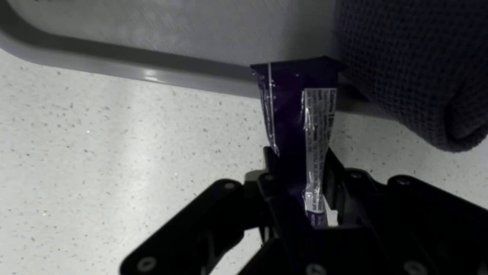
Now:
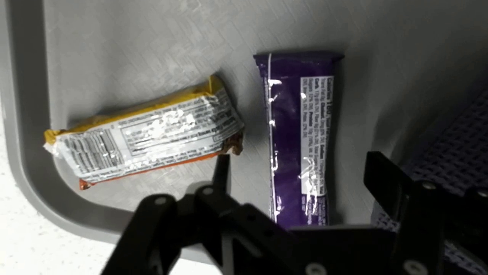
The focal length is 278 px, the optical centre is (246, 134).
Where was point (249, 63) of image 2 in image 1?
out of view
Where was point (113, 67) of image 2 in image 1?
out of view
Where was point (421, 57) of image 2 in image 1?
out of view
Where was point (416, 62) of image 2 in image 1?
out of view
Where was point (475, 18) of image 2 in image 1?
out of view
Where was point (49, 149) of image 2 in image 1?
out of view
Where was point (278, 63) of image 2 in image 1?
moved
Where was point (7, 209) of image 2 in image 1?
out of view
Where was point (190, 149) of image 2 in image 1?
out of view
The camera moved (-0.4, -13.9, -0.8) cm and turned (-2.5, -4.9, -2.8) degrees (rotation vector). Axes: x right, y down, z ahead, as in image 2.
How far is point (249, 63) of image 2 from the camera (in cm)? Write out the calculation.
Match in image 1: out of view, so can't triangulate
Depth ≈ 16.9 cm
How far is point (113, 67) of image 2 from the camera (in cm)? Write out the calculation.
Match in image 1: out of view, so can't triangulate
Depth ≈ 17.7 cm
